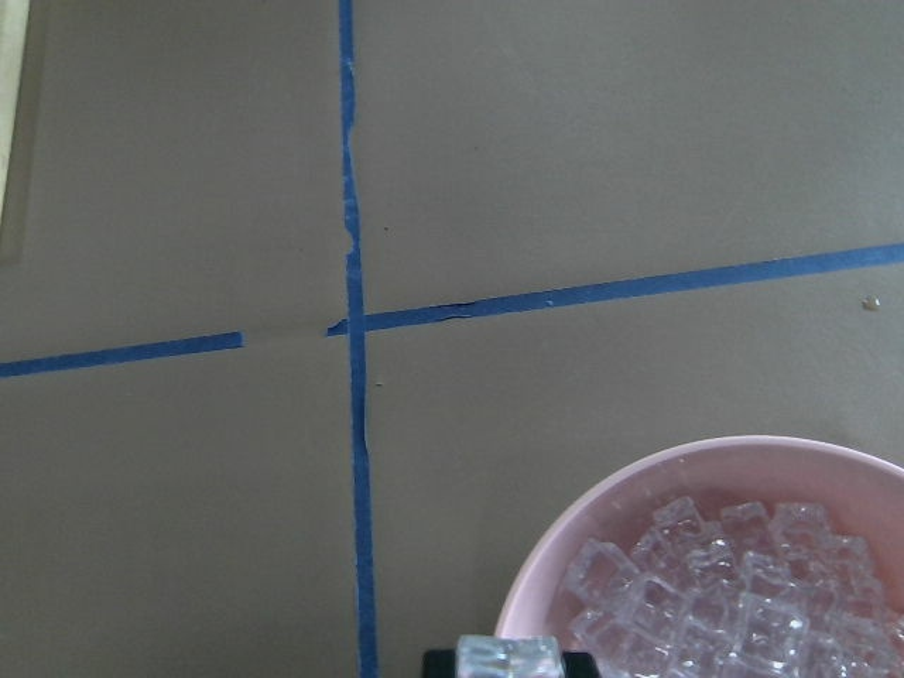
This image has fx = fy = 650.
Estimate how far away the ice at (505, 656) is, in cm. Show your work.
Actual span ≈ 2.2 cm
Edges: (456, 656), (561, 656)
Span in the image = 561 − 456 = 105 px
Distance from the camera = focal length × actual span ÷ span in the image = 650 × 2.2 ÷ 105 = 13.6 cm
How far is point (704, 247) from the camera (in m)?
0.36
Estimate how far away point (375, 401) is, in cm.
37.4
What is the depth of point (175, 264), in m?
0.42
